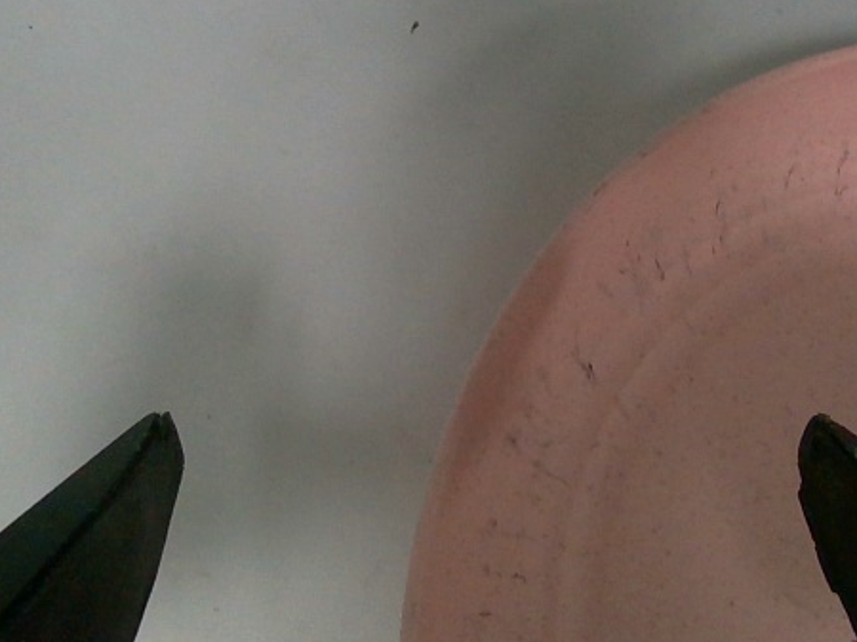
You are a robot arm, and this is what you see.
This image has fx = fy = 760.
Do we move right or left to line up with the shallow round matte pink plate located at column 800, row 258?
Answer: The lateral correction needed for the shallow round matte pink plate located at column 800, row 258 is to the right.
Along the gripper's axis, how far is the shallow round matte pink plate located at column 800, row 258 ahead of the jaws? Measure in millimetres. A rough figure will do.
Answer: Along where the gripper points, the separation between its tips and the shallow round matte pink plate located at column 800, row 258 is 59 mm.
